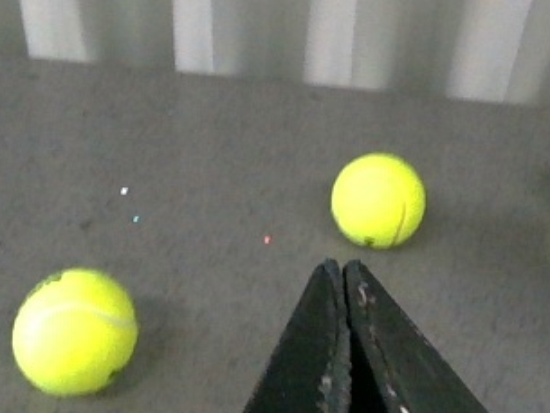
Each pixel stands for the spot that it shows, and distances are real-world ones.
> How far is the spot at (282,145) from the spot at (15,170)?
roughly 22.6cm
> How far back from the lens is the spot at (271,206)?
roughly 56.5cm
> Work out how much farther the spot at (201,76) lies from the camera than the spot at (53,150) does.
roughly 12.5cm
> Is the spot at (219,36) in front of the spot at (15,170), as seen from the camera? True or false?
false
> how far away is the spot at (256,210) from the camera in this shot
roughly 55.9cm
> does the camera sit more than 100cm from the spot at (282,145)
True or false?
false
